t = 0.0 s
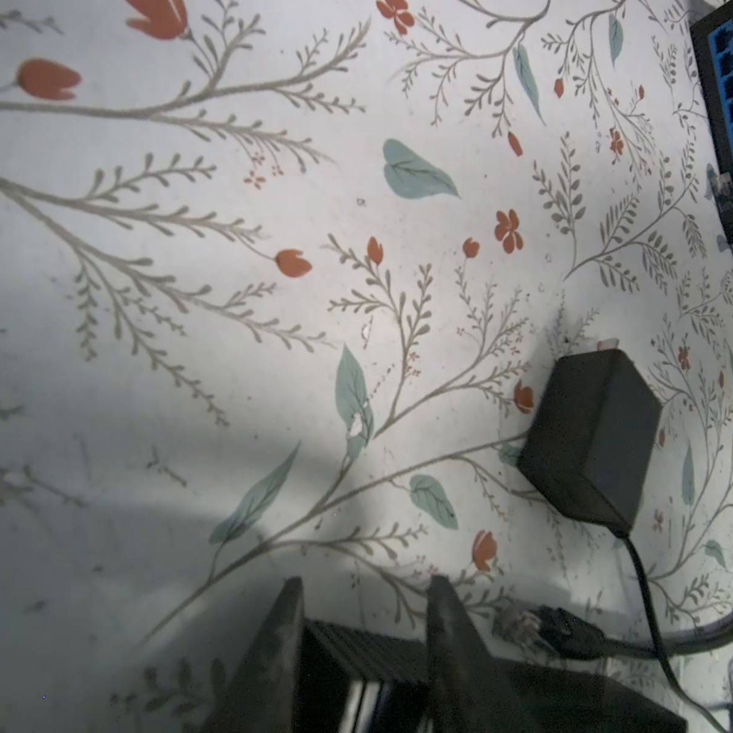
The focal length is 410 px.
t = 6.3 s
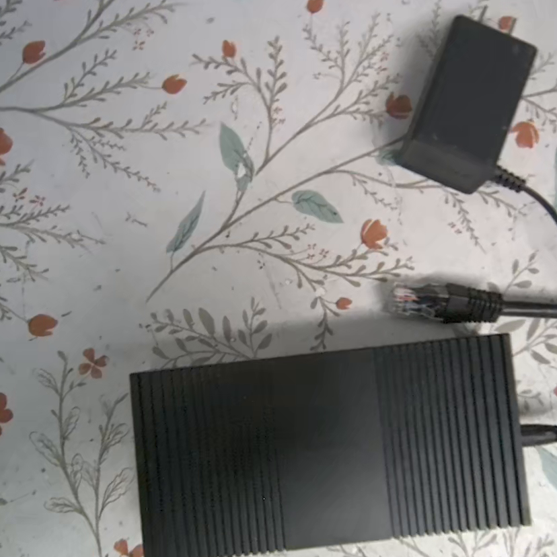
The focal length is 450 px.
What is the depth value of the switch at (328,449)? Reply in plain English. Around 0.167 m.
